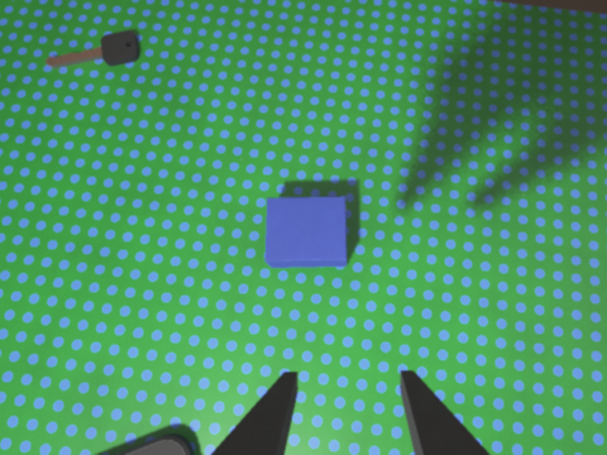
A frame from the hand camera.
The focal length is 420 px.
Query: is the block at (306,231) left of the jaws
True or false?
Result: true
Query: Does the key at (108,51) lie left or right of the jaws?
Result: That's left.
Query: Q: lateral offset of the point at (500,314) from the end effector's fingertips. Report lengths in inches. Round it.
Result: 3 in to the right or so.
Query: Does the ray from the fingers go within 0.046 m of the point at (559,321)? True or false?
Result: false
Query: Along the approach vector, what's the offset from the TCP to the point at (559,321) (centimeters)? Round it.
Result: Roughly 10 cm.
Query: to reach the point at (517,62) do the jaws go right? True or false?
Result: true
